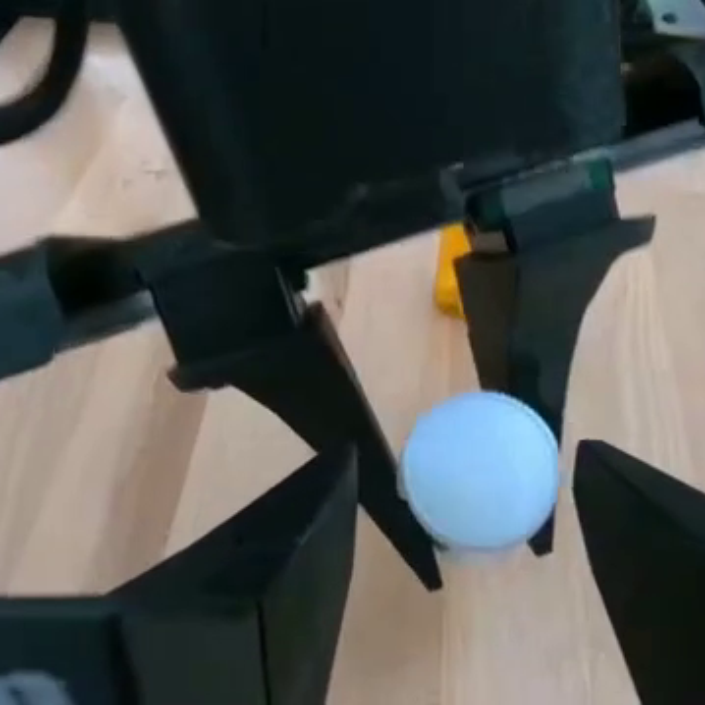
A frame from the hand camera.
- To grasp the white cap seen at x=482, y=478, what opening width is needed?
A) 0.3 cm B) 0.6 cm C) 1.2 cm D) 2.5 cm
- D
